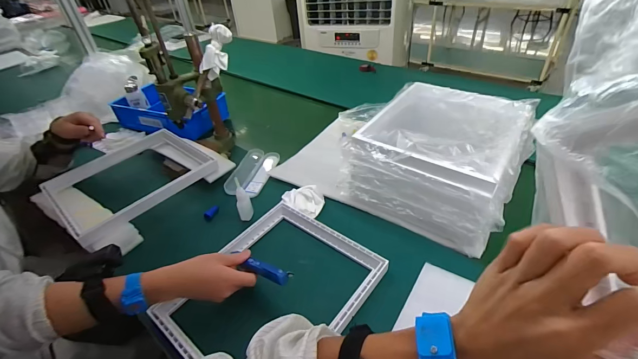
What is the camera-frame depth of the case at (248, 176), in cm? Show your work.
Edge pixels: (262, 151), (229, 195)
True span parallel to the image plane ≈ 14.3 cm
Span in pixels = √((262 − 229)² + (195 − 151)²) = 55 px
Focal length ≈ 310 px
Depth = focal length × true span / span in pixels = 310 × 14.3 / 55 = 80.6 cm
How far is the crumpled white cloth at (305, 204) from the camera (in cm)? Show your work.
Edge pixels: (285, 192), (320, 212)
True span parallel to the image plane ≈ 9.2 cm
Span in pixels = √((320 − 285)² + (212 − 192)²) = 40 px
Depth = focal length × true span / span in pixels = 310 × 9.2 / 40 = 71.3 cm
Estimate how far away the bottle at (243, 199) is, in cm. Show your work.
Edge pixels: (235, 177), (248, 221)
True span parallel to the image plane ≈ 9.9 cm
Span in pixels = √((248 − 235)² + (221 − 177)²) = 46 px
Depth = focal length × true span / span in pixels = 310 × 9.9 / 46 = 66.7 cm
